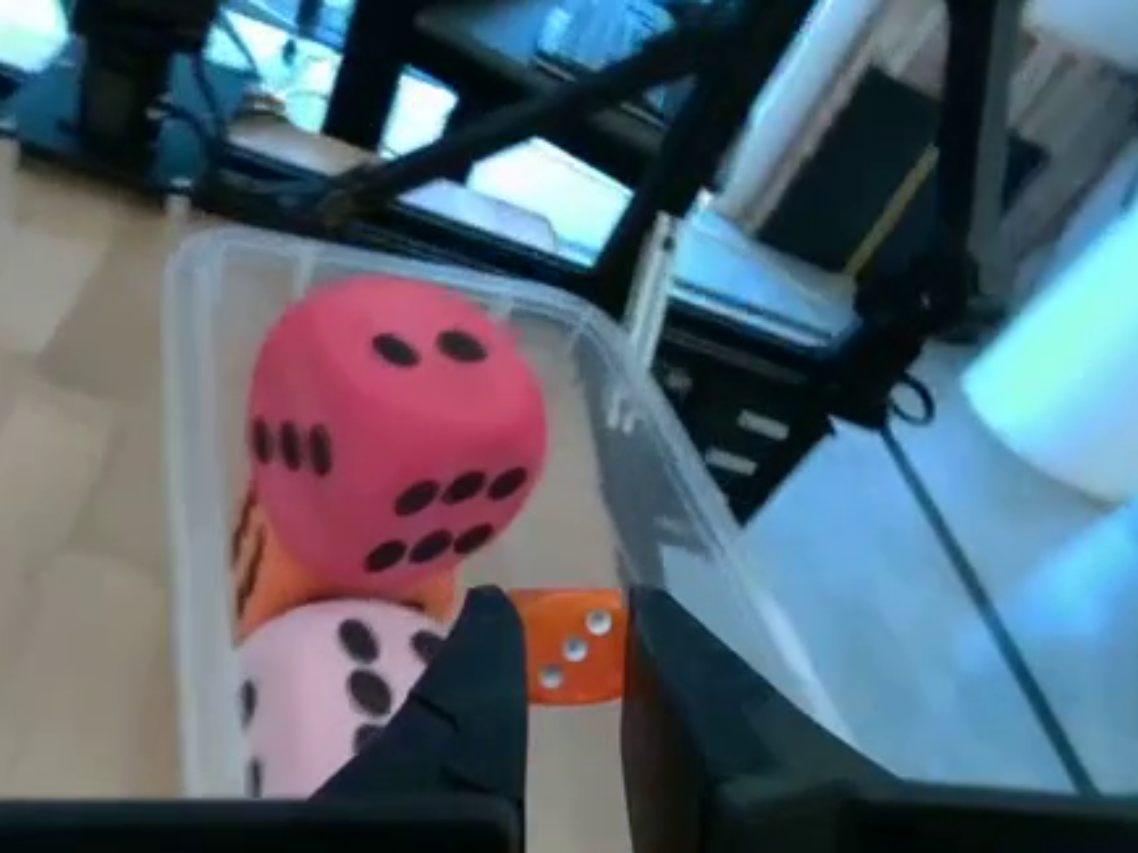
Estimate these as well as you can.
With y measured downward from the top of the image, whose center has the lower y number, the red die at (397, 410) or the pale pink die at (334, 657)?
the red die

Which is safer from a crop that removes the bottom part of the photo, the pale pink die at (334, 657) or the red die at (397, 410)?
the red die

